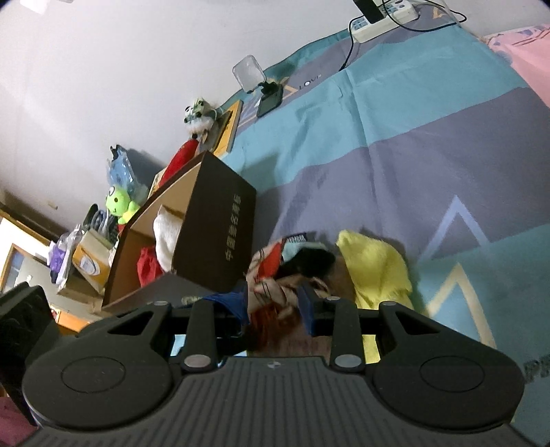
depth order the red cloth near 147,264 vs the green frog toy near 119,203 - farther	The green frog toy.
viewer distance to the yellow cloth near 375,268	18.5 cm.
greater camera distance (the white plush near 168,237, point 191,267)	The white plush near 168,237.
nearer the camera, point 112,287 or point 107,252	Point 112,287.
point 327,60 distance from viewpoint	47.5 cm.
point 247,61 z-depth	49.3 cm.
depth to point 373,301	17.0 cm.
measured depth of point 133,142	84.1 cm.
